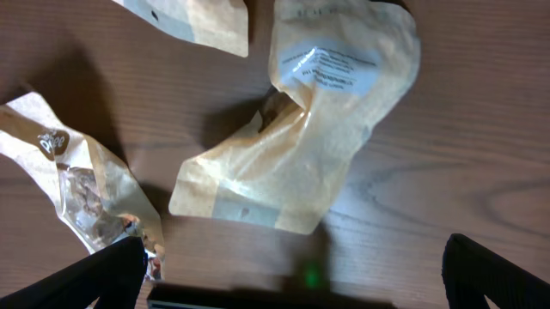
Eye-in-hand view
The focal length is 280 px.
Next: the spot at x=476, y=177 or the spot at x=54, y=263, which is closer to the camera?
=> Looks like the spot at x=476, y=177.
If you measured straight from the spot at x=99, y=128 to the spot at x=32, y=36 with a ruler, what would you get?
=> 3.6 inches
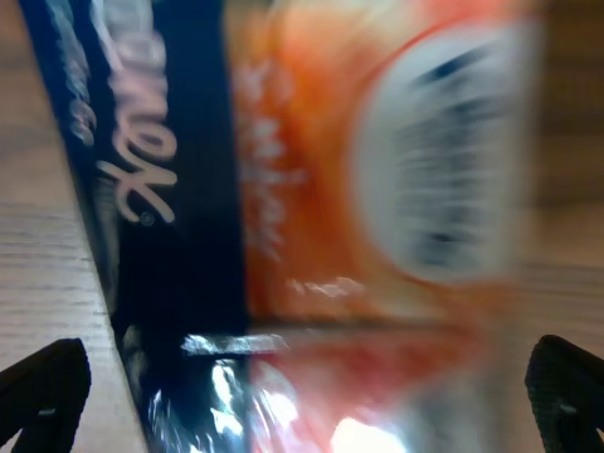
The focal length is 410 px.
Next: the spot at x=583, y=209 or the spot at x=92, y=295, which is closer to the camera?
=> Looks like the spot at x=583, y=209.
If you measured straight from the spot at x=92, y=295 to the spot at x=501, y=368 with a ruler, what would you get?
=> 5.4 inches
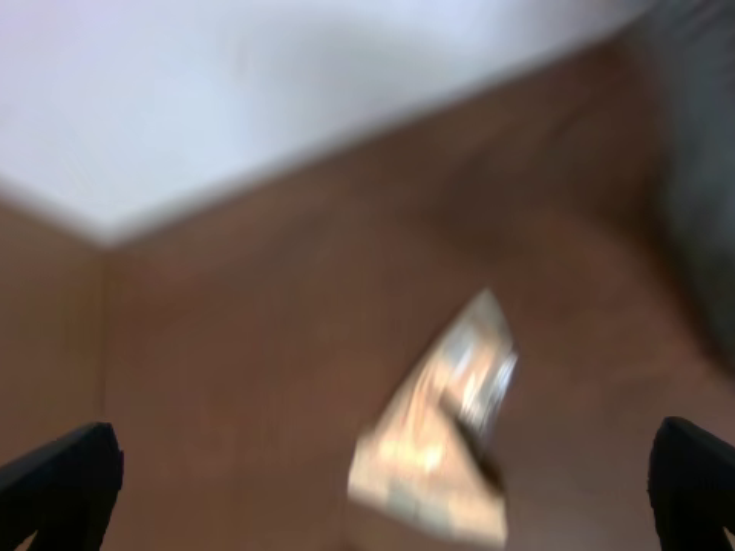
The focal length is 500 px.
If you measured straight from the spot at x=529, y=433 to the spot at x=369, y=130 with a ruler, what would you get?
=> 14.4 inches
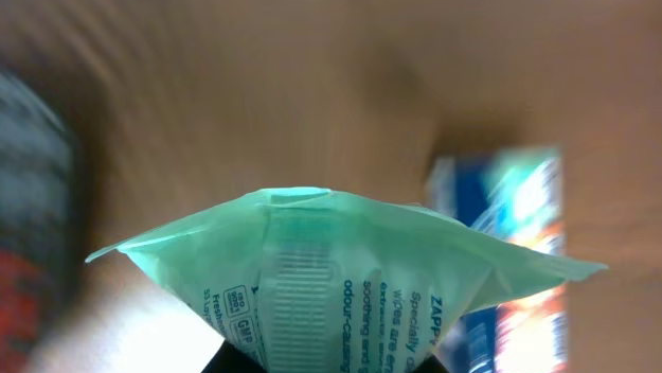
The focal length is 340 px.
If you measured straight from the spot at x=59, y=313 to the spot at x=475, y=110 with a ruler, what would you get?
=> 14.9 inches
